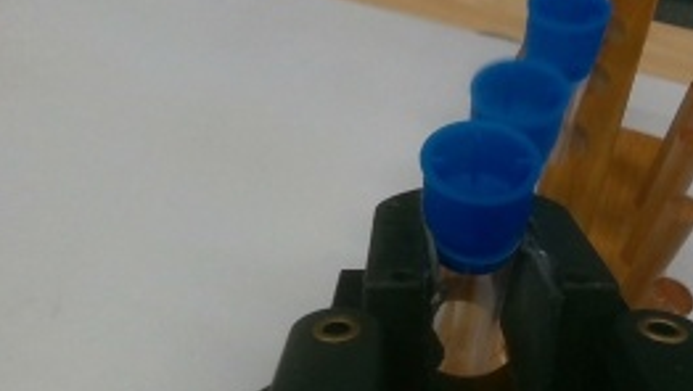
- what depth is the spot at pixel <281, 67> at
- Roughly 322 millimetres from the viewpoint.
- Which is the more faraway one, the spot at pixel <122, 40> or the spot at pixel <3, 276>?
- The spot at pixel <122, 40> is further.
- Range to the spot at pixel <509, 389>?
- 93 millimetres.
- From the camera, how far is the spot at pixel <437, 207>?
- Approximately 77 millimetres.
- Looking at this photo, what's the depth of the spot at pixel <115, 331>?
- It's 214 millimetres away.
